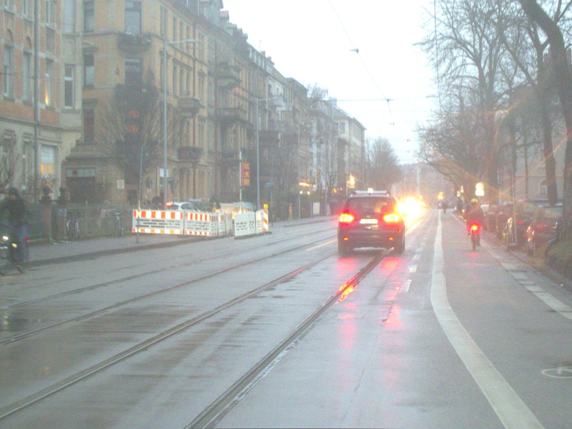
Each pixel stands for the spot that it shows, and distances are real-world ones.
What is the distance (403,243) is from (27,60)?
26.1m

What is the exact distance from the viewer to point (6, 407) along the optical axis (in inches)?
357

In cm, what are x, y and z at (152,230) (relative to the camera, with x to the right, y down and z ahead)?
(-554, 67, 5065)

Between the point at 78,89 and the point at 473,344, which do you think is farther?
the point at 78,89

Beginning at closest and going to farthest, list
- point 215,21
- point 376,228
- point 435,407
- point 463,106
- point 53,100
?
point 435,407, point 463,106, point 376,228, point 215,21, point 53,100

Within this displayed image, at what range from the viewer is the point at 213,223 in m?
51.0

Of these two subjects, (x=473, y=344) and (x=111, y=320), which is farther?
(x=111, y=320)

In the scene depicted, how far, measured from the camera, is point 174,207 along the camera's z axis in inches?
2001

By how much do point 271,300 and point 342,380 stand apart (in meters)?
40.6

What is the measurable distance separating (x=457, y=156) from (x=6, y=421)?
28.2 ft

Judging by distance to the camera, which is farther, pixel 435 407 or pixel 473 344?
pixel 473 344

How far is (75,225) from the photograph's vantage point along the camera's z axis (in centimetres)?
4170

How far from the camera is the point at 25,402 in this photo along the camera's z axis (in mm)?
9211

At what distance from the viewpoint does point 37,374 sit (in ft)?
35.4

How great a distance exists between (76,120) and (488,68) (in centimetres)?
4711

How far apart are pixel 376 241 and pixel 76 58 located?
30.9 m

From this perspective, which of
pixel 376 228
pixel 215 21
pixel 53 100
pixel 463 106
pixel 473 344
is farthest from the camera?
pixel 53 100

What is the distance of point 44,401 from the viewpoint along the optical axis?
939 centimetres

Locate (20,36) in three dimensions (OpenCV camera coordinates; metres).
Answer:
(-11.68, -7.78, 53.79)

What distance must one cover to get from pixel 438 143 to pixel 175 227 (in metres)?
35.5

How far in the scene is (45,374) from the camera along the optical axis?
1082 centimetres

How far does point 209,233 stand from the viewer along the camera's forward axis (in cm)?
5184

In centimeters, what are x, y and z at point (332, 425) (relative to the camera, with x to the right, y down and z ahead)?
(31, 141, 826)
